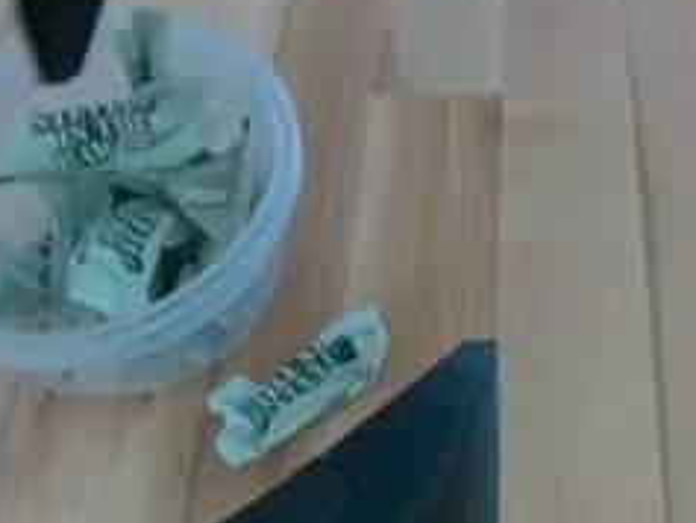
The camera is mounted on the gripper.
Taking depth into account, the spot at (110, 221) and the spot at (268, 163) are 4 cm apart.
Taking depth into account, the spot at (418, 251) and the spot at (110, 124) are 9 cm apart.
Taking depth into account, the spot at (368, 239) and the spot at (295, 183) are 6 cm apart.
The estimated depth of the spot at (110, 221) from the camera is 25 cm.
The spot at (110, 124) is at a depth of 26 cm.
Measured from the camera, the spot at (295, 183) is 24 cm away.
